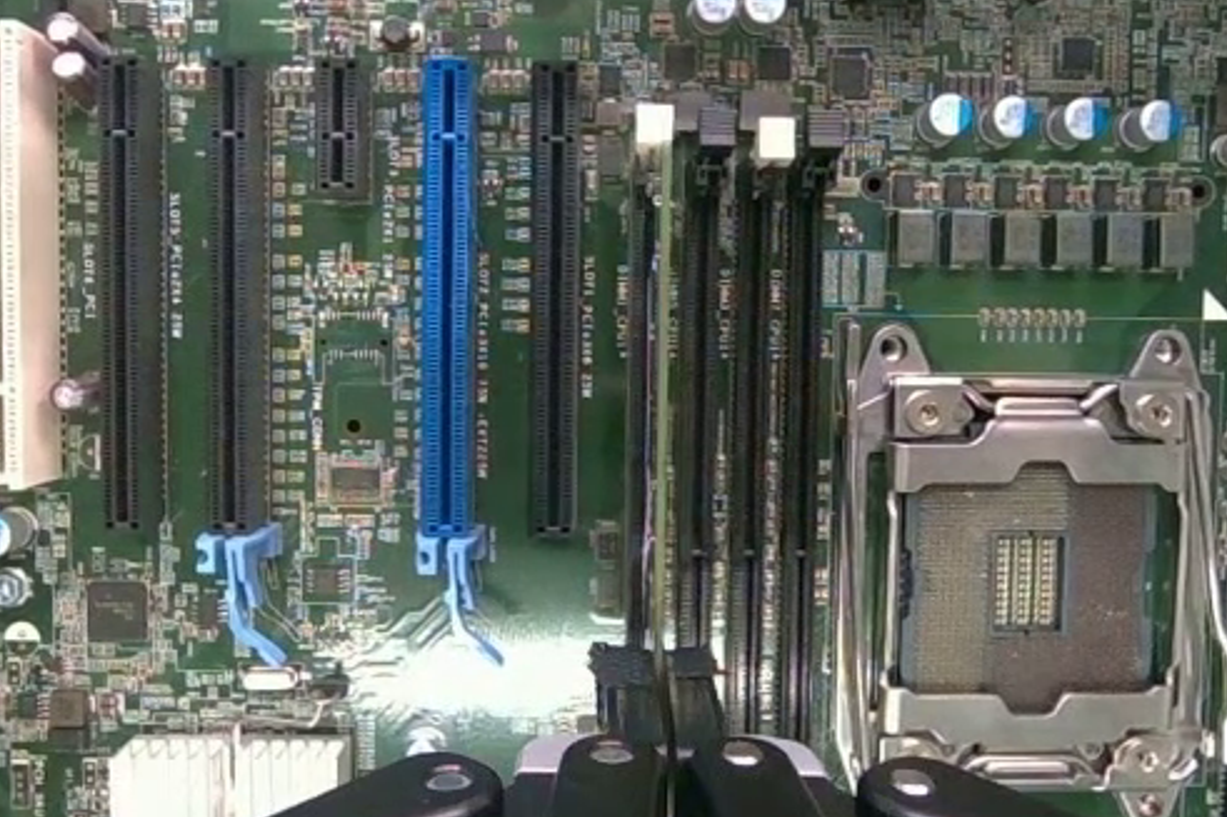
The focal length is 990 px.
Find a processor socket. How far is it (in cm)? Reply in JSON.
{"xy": [1035, 560], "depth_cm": 19.7}
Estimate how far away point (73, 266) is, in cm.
19.2
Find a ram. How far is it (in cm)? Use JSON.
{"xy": [663, 410], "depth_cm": 18.9}
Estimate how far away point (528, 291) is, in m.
0.195
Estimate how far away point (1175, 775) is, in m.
0.198
